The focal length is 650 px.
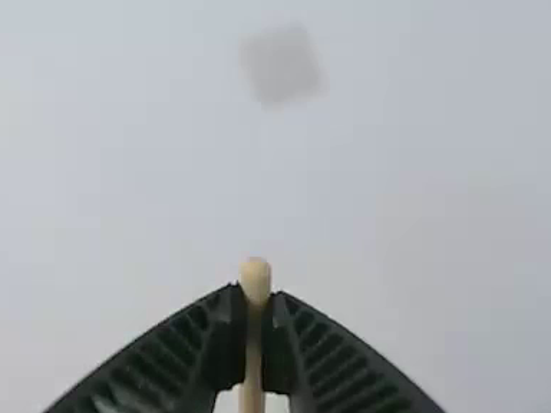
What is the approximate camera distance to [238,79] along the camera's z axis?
494 mm

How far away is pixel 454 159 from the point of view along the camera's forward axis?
49.8cm

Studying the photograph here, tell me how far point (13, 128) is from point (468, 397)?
439 millimetres

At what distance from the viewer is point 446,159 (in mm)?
498

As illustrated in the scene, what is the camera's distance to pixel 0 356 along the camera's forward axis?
59.1 centimetres

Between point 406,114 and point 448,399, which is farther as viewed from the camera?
point 448,399

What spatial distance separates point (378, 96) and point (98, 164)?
230mm

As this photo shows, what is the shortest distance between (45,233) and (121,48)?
170 mm

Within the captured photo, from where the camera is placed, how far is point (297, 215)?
0.524m

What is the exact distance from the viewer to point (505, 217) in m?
0.508

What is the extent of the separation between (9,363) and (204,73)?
316mm

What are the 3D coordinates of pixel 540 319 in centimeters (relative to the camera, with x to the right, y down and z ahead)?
(21.8, 9.3, 53.2)

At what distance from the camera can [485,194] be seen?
50.4 centimetres

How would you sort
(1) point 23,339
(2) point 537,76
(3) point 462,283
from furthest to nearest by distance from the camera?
1. (1) point 23,339
2. (3) point 462,283
3. (2) point 537,76

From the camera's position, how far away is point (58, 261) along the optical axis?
557 millimetres

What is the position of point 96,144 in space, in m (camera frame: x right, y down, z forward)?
(-0.143, -0.050, 0.521)

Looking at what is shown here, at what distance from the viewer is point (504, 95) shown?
0.478 metres

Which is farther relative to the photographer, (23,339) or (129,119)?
(23,339)

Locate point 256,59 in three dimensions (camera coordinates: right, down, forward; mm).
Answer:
(-15, -112, 488)

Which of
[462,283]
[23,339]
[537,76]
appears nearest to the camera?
[537,76]

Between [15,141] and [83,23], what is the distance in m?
0.113

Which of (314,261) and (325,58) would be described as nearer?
(325,58)

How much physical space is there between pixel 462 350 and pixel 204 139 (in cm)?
27.8
